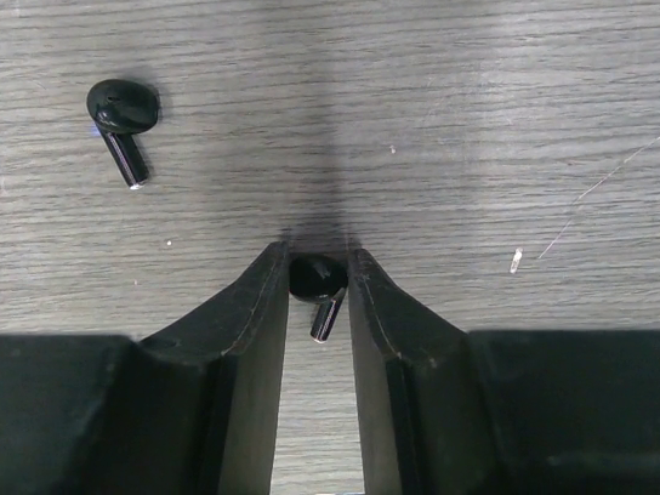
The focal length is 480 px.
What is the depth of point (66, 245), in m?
0.152
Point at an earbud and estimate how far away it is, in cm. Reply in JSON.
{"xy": [123, 107], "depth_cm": 12.8}
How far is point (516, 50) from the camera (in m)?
0.133
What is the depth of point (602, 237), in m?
0.149
